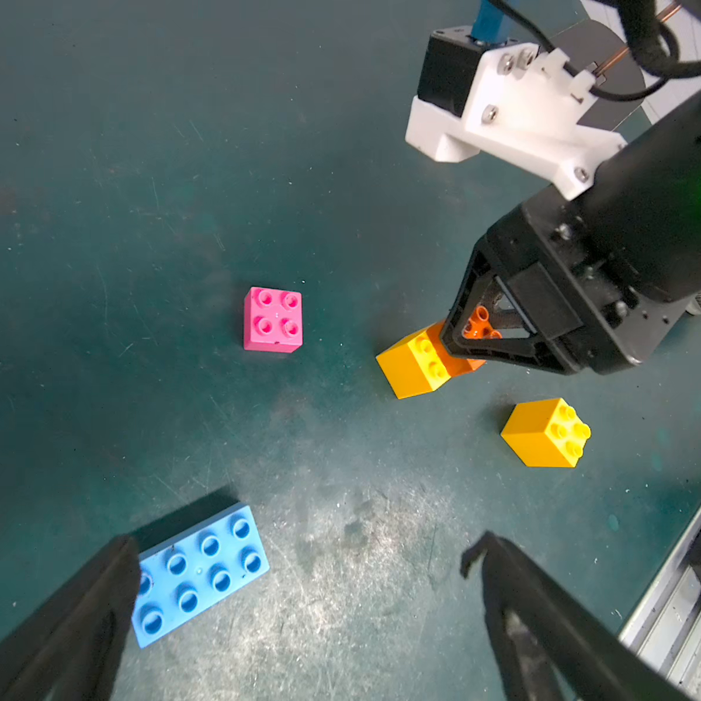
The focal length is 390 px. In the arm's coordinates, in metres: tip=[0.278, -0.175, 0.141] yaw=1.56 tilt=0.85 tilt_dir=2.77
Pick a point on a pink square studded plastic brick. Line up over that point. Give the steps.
Pink square studded plastic brick: pixel (274, 308)
Where the gripper would land: (227, 520)
Error right in the image ≈ 0.020 m
Error up in the image ≈ 0.105 m
Image right, in the arm's axes = (cos(yaw), sin(yaw)) = (cos(1.56), sin(1.56)) = (0.011, 1.000)
Image up, in the arm's axes = (-sin(yaw), cos(yaw)) = (-1.000, 0.011)
Move = error right × image right + error up × image up = 0.020 × (0.011, 1.000) + 0.105 × (-1.000, 0.011) = (-0.105, 0.021) m
New position = tip + move = (0.278, -0.175) + (-0.105, 0.021) = (0.173, -0.154) m
Distance to move = √((-0.105)² + 0.021²) = 0.107 m
Lined up already (within 0.02 m)? 0.107 ≥ 0.02, so no
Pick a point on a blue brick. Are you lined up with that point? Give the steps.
Blue brick: pixel (200, 565)
Where the gripper would land: (227, 520)
Error right in the image ≈ -0.012 m
Error up in the image ≈ -0.018 m
Image right, in the arm's axes = (cos(yaw), sin(yaw)) = (cos(1.56), sin(1.56)) = (0.011, 1.000)
Image up, in the arm's axes = (-sin(yaw), cos(yaw)) = (-1.000, 0.011)
Move = error right × image right + error up × image up = -0.012 × (0.011, 1.000) + (-0.018) × (-1.000, 0.011) = (0.018, -0.012) m
New position = tip + move = (0.278, -0.175) + (0.018, -0.012) = (0.296, -0.187) m
Distance to move = √(0.018² + (-0.012)²) = 0.022 m
Lined up (within 0.02 m)? 0.022 ≥ 0.02, so no
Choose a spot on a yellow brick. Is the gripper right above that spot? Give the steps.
Yellow brick: pixel (546, 434)
Where the gripper would land: (227, 520)
Error right in the image ≈ 0.203 m
Error up in the image ≈ 0.042 m
Image right, in the arm's axes = (cos(yaw), sin(yaw)) = (cos(1.56), sin(1.56)) = (0.011, 1.000)
Image up, in the arm's axes = (-sin(yaw), cos(yaw)) = (-1.000, 0.011)
Move = error right × image right + error up × image up = 0.203 × (0.011, 1.000) + 0.042 × (-1.000, 0.011) = (-0.040, 0.203) m
New position = tip + move = (0.278, -0.175) + (-0.040, 0.203) = (0.238, 0.028) m
Distance to move = √((-0.040)² + 0.203²) = 0.207 m
Lined up (within 0.02 m)? 0.207 ≥ 0.02, so no
